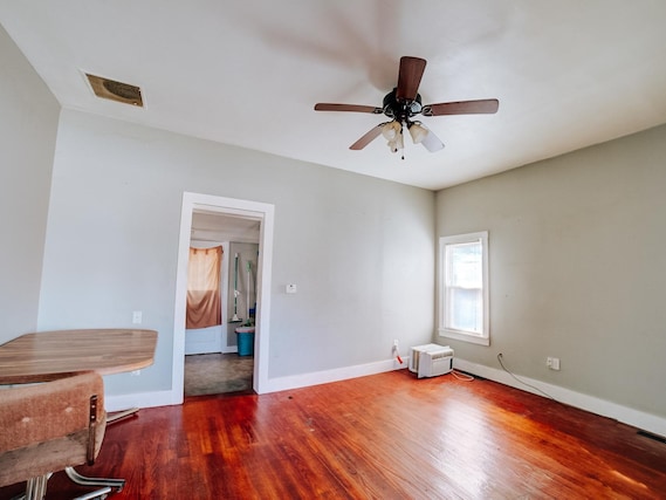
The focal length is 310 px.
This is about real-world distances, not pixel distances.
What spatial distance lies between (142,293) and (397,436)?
8.72 ft

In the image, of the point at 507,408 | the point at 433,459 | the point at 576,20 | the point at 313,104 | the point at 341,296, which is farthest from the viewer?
the point at 341,296

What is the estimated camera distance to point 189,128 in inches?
122

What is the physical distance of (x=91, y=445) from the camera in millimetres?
1411

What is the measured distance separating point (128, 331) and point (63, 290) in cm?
77

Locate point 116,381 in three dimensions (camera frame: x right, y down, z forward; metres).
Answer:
(-1.99, 1.21, 2.85)

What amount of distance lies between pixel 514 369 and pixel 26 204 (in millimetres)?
5053

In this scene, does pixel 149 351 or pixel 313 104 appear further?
pixel 313 104

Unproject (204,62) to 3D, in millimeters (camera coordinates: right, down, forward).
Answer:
(-892, -1298, 2138)

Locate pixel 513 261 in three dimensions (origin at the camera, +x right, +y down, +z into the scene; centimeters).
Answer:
(228, 15, 385)

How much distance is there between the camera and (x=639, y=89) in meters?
2.27

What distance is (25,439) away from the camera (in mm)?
1256

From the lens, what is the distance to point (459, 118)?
273 cm

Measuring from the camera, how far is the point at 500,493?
1872 millimetres

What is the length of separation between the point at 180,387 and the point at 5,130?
8.00 feet

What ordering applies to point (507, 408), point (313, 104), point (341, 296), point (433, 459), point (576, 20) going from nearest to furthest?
point (576, 20), point (433, 459), point (313, 104), point (507, 408), point (341, 296)

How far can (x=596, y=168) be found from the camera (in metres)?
3.16

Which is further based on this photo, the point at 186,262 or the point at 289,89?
the point at 186,262

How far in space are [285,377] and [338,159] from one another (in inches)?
105

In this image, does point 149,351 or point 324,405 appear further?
point 324,405

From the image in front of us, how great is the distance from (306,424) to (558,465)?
1.93 metres

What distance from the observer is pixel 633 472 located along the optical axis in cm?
210

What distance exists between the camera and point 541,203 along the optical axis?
3611 mm
